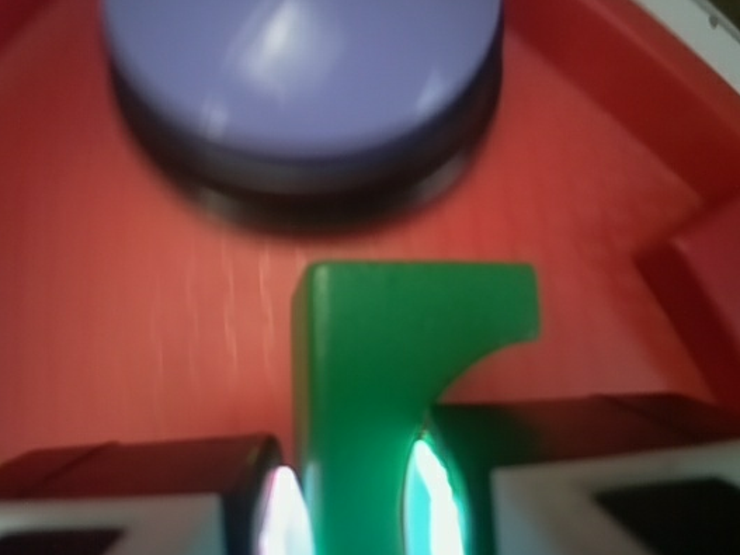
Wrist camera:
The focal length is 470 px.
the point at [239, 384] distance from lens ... 4.0 inches.
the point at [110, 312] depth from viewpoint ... 4.0 inches.
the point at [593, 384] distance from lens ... 4.3 inches.
